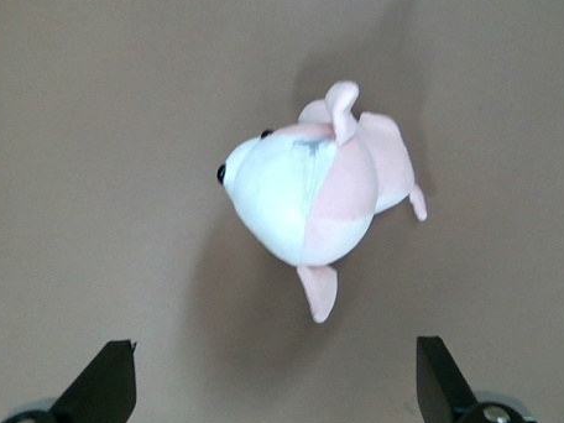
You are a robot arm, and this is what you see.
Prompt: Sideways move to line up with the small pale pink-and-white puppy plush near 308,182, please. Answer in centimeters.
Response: right: 1.3

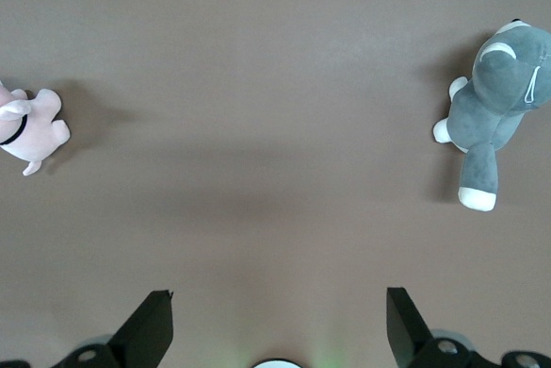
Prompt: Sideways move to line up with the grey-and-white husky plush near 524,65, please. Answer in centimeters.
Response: right: 28.9

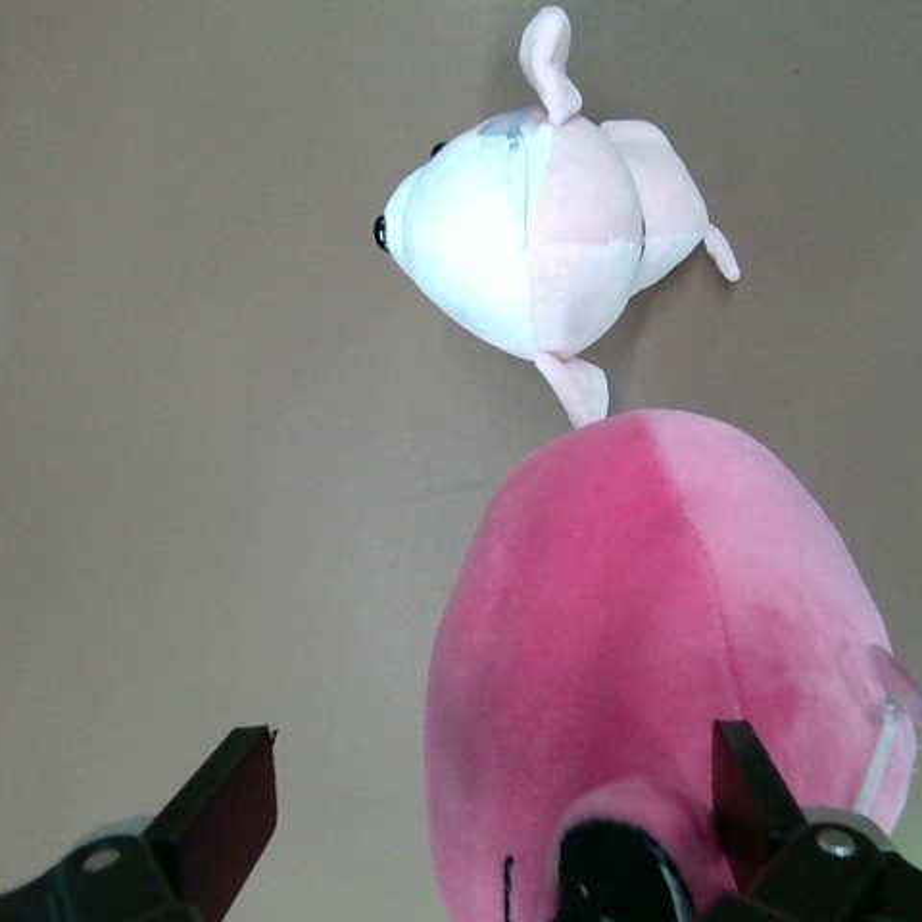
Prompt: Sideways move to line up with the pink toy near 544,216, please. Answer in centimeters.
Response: right: 1.3

